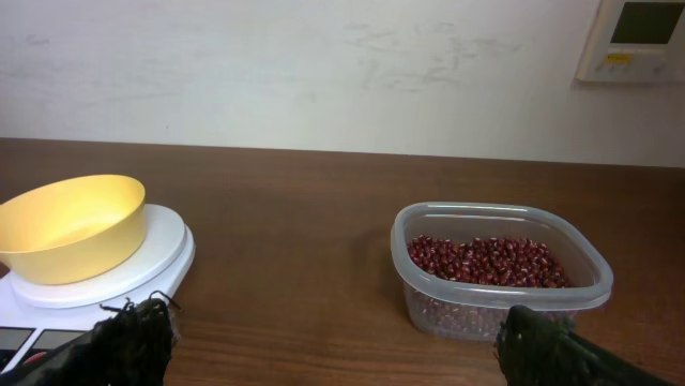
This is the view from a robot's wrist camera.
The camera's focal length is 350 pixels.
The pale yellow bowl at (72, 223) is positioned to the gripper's left.
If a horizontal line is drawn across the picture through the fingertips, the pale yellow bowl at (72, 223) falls above it.
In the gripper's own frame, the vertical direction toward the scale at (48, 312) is down.
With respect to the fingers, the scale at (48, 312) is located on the left.
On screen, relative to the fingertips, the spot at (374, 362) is lower.
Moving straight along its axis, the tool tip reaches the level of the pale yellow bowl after 0.22 m.
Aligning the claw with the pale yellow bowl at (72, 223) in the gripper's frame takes 0.27 m to the left and 0.10 m down.
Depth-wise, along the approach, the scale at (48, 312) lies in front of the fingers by 0.14 m.
